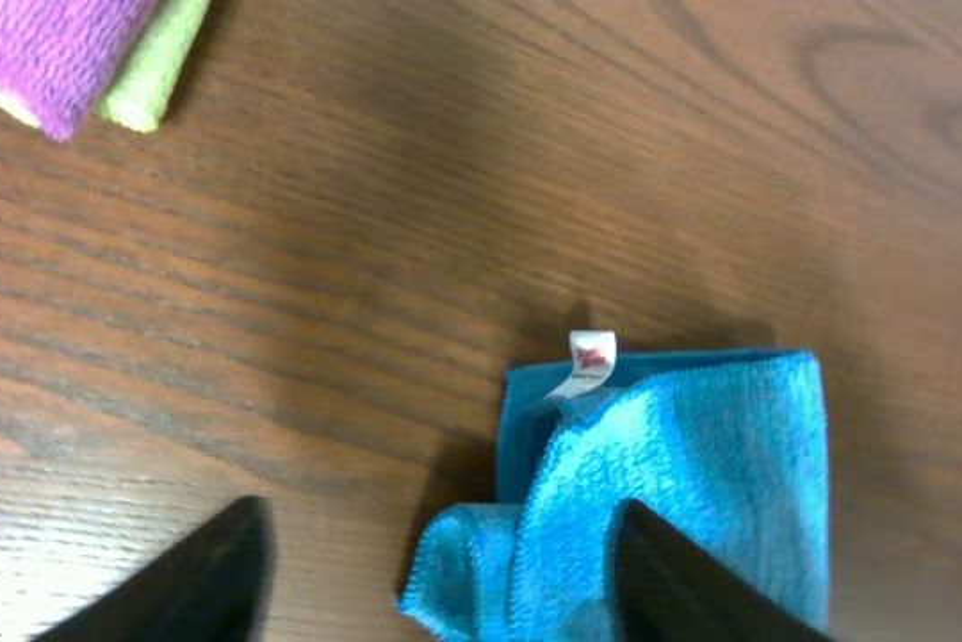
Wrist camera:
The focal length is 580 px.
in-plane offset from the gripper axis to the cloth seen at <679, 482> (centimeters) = right: 9.0 / down: 7.1
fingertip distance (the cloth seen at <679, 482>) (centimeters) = 14.6
